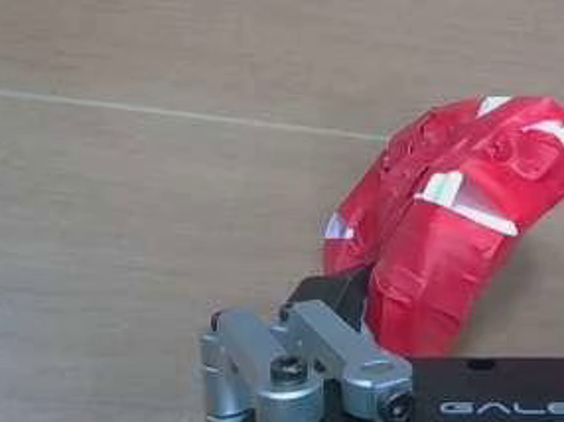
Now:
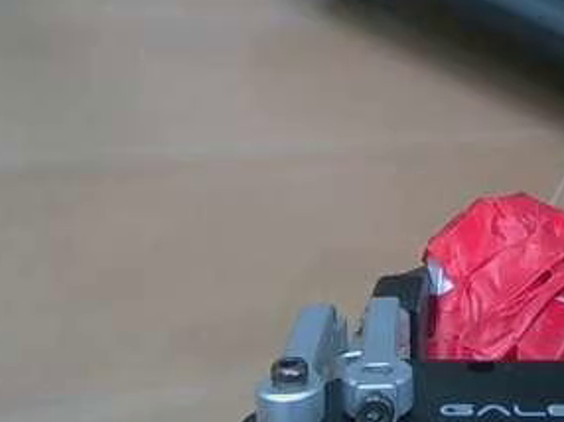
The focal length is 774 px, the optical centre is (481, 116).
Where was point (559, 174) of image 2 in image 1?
out of view
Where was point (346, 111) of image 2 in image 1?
out of view
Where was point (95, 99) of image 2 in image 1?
out of view
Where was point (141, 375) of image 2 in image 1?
out of view
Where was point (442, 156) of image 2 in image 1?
out of view
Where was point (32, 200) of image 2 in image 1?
out of view
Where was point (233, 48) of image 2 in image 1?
out of view
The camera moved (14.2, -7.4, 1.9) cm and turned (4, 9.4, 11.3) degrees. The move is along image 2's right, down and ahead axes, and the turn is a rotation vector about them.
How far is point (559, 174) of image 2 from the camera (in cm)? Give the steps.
Same point in image 1: out of view, so can't triangulate
Depth by eye ≈ 47.4 cm
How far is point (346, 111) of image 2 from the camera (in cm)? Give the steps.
Same point in image 1: out of view, so can't triangulate
Depth by eye ≈ 47.0 cm
